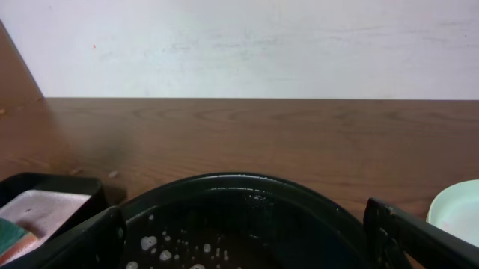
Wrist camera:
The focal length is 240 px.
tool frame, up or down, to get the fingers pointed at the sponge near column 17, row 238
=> Shift down.
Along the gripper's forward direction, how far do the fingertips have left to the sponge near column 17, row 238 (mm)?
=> About 137 millimetres along the axis.
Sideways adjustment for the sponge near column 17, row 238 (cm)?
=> 26.5 centimetres to the left, approximately.
